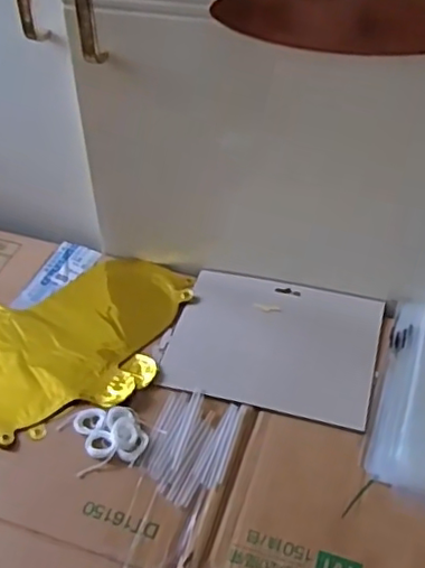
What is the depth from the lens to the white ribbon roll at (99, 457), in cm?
56.7
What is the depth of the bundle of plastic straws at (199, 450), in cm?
57.3
